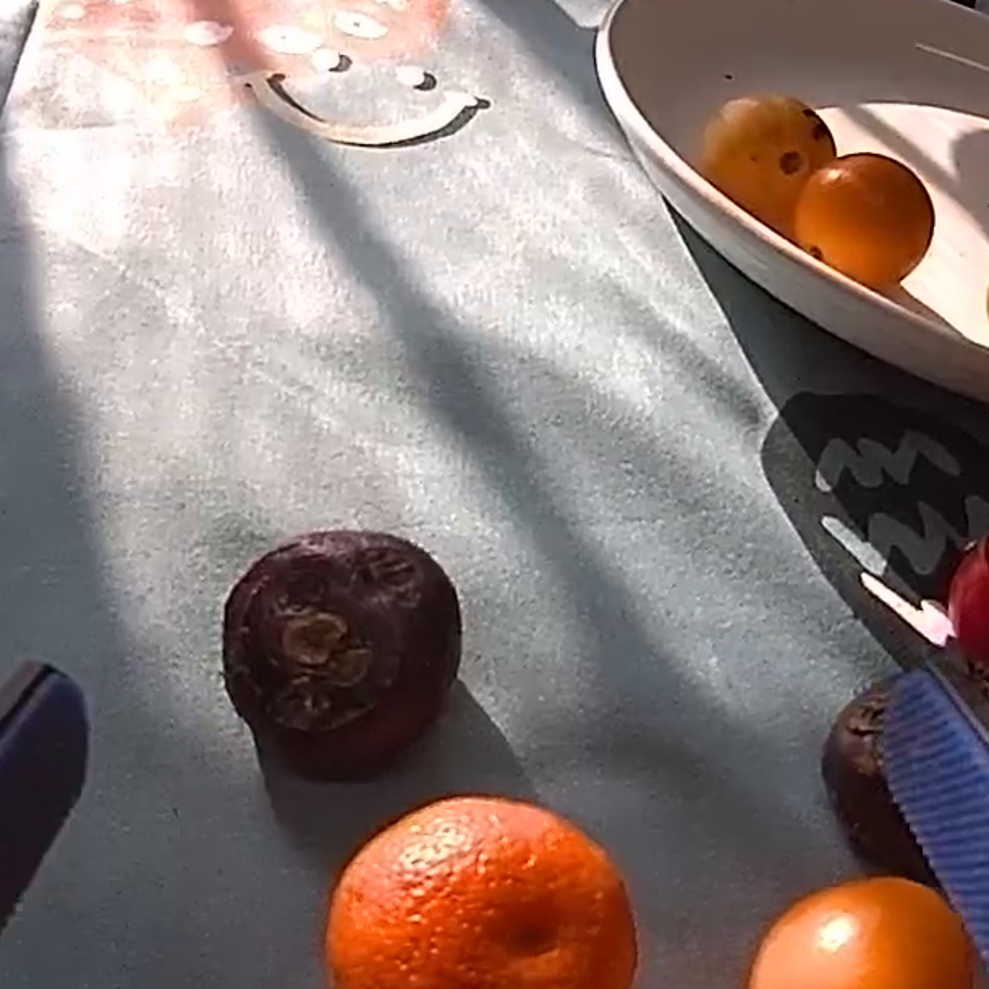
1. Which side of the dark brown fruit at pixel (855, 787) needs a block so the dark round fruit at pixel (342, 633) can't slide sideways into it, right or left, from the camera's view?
Left
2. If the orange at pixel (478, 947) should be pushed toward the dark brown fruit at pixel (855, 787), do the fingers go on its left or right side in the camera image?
Left
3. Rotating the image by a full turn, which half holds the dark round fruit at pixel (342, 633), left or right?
Left
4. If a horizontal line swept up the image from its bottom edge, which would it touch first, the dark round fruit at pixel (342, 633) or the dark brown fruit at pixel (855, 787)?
The dark brown fruit
